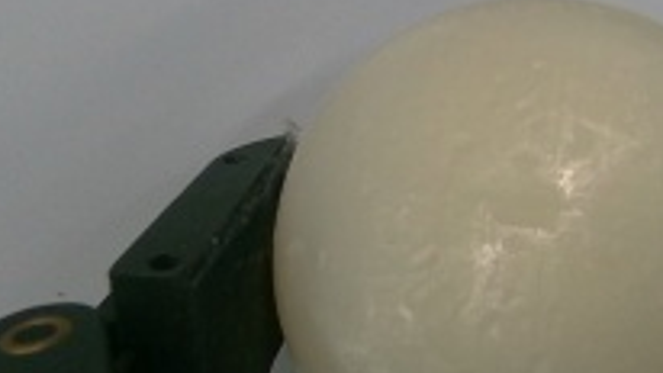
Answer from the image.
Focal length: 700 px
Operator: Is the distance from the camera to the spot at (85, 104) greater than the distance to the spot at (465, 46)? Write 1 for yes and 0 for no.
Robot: 1
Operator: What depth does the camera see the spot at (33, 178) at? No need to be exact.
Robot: I'd say 13 cm.
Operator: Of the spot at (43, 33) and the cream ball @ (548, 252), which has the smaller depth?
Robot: The cream ball @ (548, 252) is closer.
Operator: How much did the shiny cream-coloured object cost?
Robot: I can't tell its price from the photo.
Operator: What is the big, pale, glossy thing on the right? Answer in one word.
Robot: Ball
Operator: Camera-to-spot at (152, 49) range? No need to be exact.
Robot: About 14 cm from the camera.
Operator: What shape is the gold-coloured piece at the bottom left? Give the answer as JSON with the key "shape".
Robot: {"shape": "ring"}
